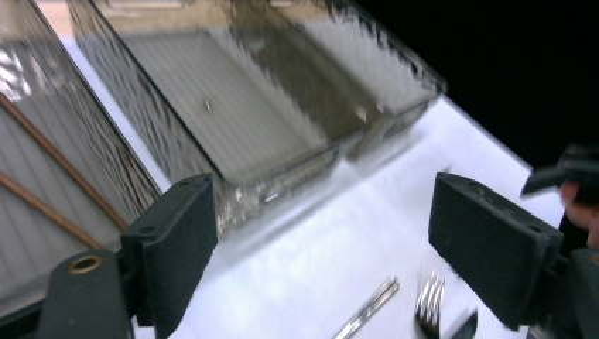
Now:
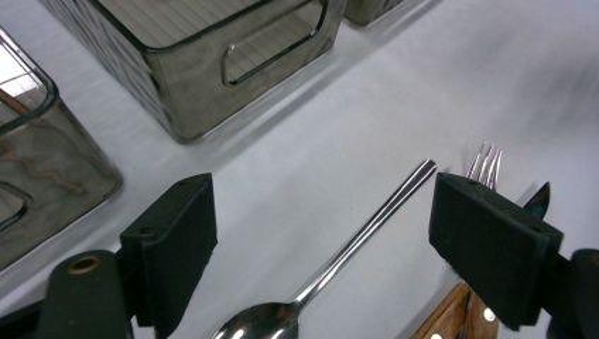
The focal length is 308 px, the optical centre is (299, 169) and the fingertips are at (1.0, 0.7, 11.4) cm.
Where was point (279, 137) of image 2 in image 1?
[285, 244]
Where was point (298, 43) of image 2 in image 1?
[312, 176]
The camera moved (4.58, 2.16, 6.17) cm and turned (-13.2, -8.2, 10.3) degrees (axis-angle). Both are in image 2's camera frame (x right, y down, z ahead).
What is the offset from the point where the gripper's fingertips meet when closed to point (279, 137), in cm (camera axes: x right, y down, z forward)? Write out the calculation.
Match in image 1: (285, 244)
Lens distortion: small
Without the rotation = (285, 244) rotated by (13.2, 8.2, -10.3) degrees = (336, 169)
Parallax in x = 336 - 279 = 57 px
Pixels from centre = 336 - 299 = 37 px
Depth = (focal length * move right - pixels from centre * move ahead) / parallax = (308 * 4.58 - 37 * 6.17) / 57 = (1410.64 - 228.29) / 57 = 1182.35 / 57 = 20.7 cm
Right of the camera = (x - centre x) * depth / focal length = (279 - 299) * 20.7 / 308 = -1.3 cm
Down from the camera = (y - centre y) * depth / focal length = (137 - 169) * 20.7 / 308 = -2.2 cm
Offset = (right, down, depth) - fingertips = (-1.3, -2.2, 20.7) - (1.0, 0.7, 11.4) = (-2.3, -2.9, 9.3) cm
Between the fingers? no
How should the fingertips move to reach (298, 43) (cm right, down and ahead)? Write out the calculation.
Match in image 1: (312, 176)
Lens distortion: small
Without the rotation = (312, 176) rotated by (13.2, 8.2, -10.3) degrees = (352, 97)
Parallax in x = 352 - 298 = 54 px
Pixels from centre = 352 - 299 = 53 px
Depth = (focal length * move right - pixels from centre * move ahead) / parallax = (308 * 4.58 - 53 * 6.17) / 54 = (1410.64 - 327.01) / 54 = 1083.63 / 54 = 20.1 cm
Right of the camera = (x - centre x) * depth / focal length = (298 - 299) * 20.1 / 308 = -0.1 cm
Down from the camera = (y - centre y) * depth / focal length = (43 - 169) * 20.1 / 308 = -8.2 cm
Offset = (right, down, depth) - fingertips = (-0.1, -8.2, 20.1) - (1.0, 0.7, 11.4) = (-1.1, -8.9, 8.7) cm
Between the fingers? no
